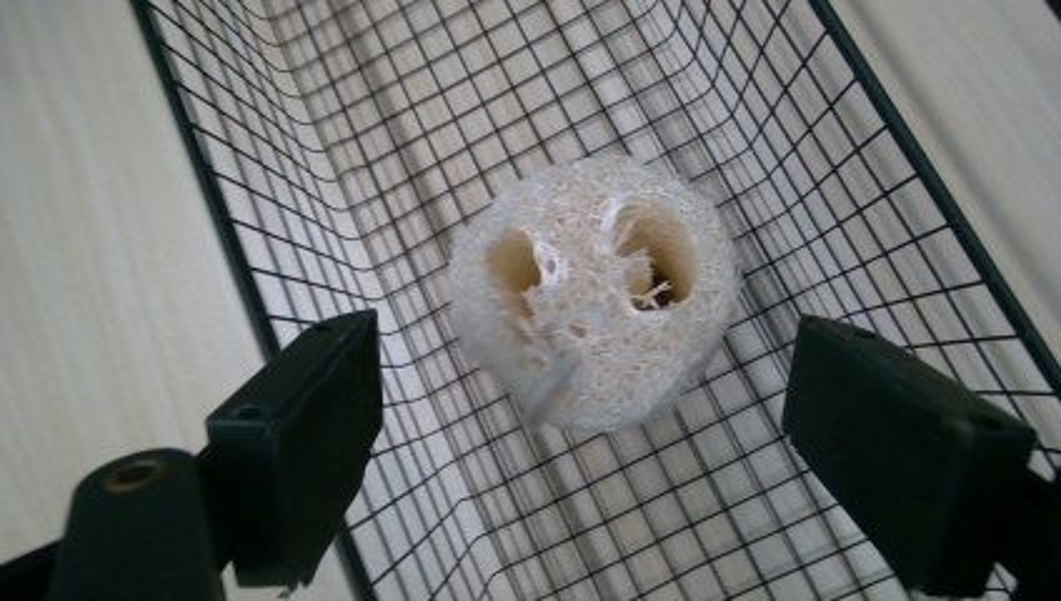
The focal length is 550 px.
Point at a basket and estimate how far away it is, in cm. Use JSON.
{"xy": [369, 111], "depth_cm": 21.5}
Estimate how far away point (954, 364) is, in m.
0.17
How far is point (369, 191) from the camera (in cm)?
21.1
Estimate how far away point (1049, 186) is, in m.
0.18
